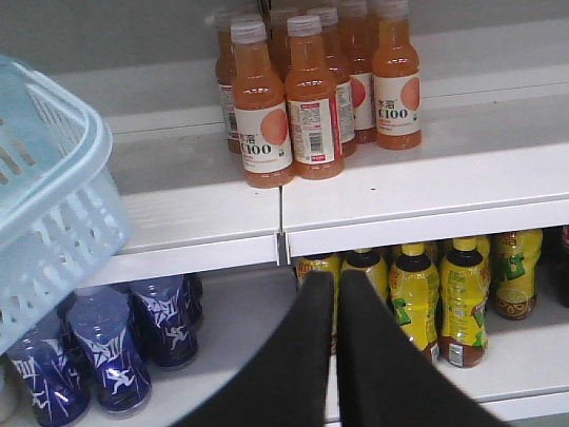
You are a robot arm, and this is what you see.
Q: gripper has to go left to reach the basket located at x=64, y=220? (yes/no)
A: Yes
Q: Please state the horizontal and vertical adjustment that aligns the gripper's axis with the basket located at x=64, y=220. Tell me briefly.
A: Move the gripper 8.1 inches left and 4.1 inches down.
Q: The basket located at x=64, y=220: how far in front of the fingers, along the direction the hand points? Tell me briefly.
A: The basket located at x=64, y=220 is 10.6 inches ahead.
